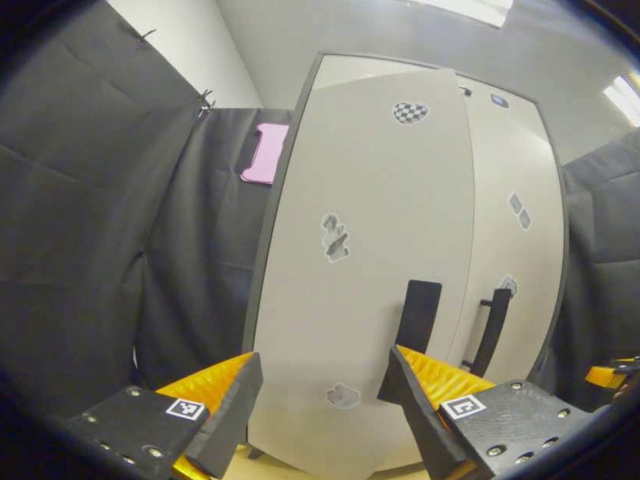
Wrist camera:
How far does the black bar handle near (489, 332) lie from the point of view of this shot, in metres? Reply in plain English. The camera is separated from the black bar handle near (489, 332) by 0.179 metres.
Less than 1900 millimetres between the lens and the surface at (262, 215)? Yes
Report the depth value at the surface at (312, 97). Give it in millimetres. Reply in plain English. The surface at (312, 97) has a depth from the camera of 376 millimetres.
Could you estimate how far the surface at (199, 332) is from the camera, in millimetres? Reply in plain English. The camera sees the surface at (199, 332) at a depth of 835 millimetres.
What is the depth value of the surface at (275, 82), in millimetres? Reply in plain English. The camera sees the surface at (275, 82) at a depth of 2062 millimetres.
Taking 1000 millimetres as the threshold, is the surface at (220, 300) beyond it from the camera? No
